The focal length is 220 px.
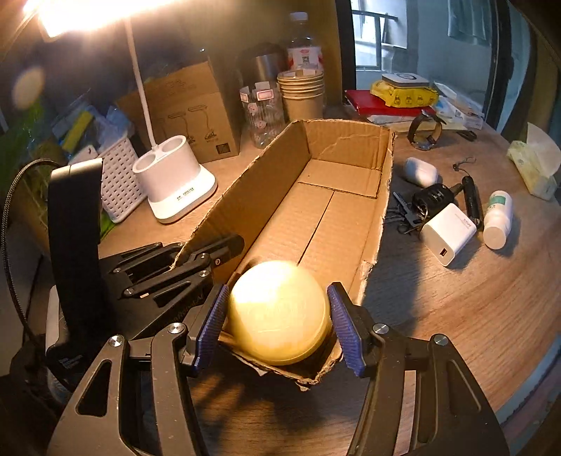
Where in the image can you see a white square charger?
(449, 232)

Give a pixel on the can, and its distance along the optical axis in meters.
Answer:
[279,319], 0.105 meters

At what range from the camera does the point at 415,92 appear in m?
0.289

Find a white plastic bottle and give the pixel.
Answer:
(498, 219)

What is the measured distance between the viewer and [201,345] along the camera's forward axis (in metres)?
0.068

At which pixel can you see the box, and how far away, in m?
(316, 218), 0.234 m

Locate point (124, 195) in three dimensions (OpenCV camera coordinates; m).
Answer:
(-0.245, -0.054, 0.283)

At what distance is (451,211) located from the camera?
0.178m

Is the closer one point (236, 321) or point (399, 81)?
point (236, 321)

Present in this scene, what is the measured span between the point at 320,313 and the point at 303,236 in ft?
0.395

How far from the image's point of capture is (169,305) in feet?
0.321

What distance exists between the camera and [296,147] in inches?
10.37

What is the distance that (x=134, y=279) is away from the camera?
0.141 m

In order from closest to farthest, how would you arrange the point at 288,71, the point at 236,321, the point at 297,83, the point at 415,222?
the point at 236,321 → the point at 415,222 → the point at 297,83 → the point at 288,71

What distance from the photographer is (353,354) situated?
6.9cm

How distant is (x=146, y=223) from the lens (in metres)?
0.282

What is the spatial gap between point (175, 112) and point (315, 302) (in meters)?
0.323

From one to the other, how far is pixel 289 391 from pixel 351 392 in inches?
1.95

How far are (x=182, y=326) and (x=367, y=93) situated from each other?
0.496 meters

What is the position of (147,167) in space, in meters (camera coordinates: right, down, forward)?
(-0.176, -0.083, 0.246)

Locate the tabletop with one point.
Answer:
[473,298]

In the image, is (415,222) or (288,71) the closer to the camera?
(415,222)
